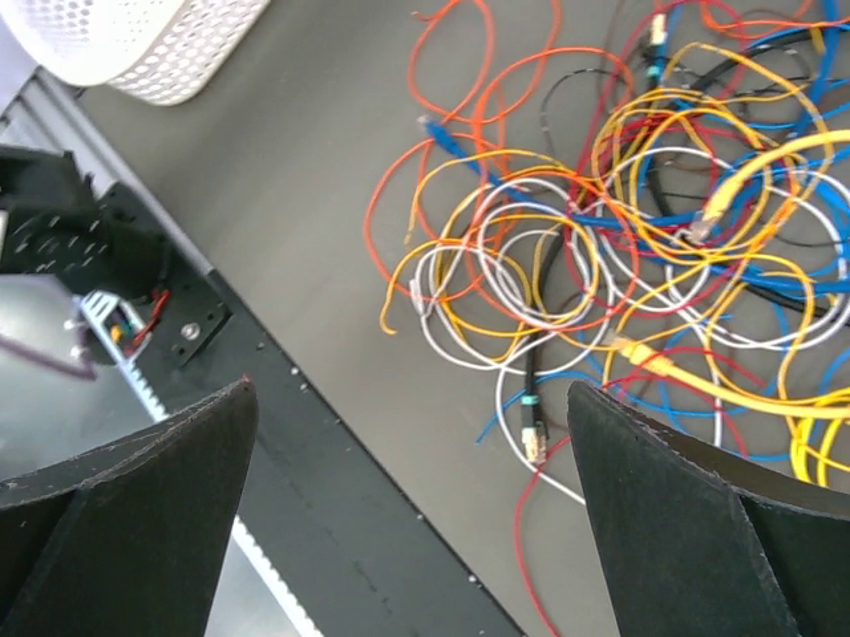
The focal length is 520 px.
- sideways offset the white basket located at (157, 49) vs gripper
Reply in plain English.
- Roughly 8.5 inches left.
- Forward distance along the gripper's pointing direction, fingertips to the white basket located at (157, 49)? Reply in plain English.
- Still 14.4 inches.
